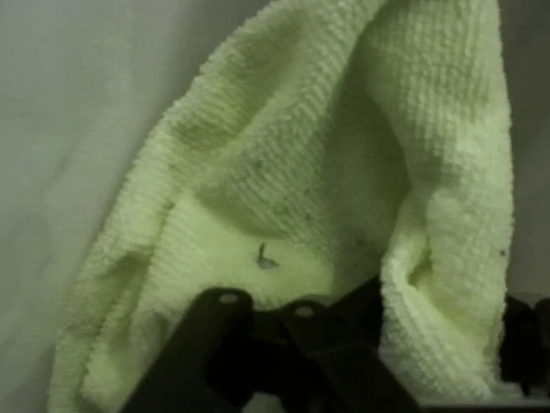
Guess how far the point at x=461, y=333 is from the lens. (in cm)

12.4 centimetres, roughly.

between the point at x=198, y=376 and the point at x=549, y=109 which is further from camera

That's the point at x=549, y=109.

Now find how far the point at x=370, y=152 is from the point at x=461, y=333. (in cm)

Approximately 4.8 centimetres.

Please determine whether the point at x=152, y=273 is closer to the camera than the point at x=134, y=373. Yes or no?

no

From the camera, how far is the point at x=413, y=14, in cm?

Looks like 11.3 centimetres.

